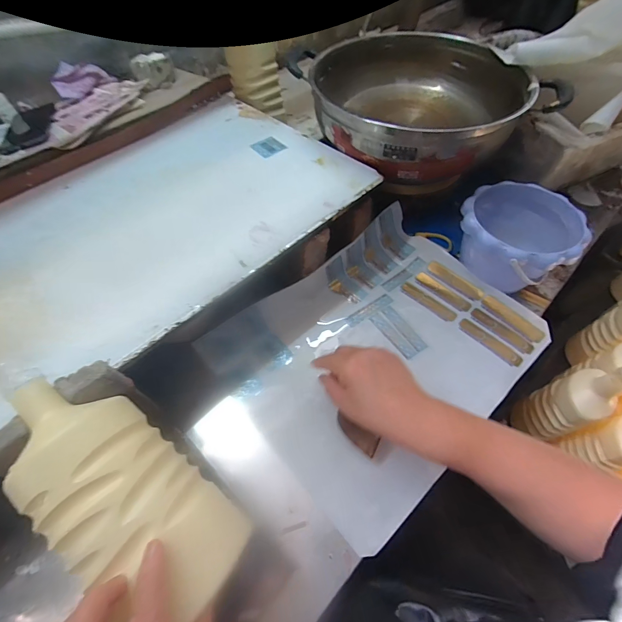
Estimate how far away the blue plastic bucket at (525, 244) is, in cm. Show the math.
Edge pixels: (461, 238), (591, 238)
Physical size ≈ 19.9 cm
Size in pixels = 591 − 461 = 130 px
Focal length ≈ 340 px
Distance from the camera = focal length × physical size / size in pixels = 340 × 19.9 / 130 = 52.0 cm
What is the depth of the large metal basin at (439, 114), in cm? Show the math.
Edge pixels: (312, 94), (574, 94)
Physical size ≈ 43.0 cm
Size in pixels = 574 − 312 = 262 px
Distance from the camera = focal length × physical size / size in pixels = 340 × 43.0 / 262 = 55.8 cm
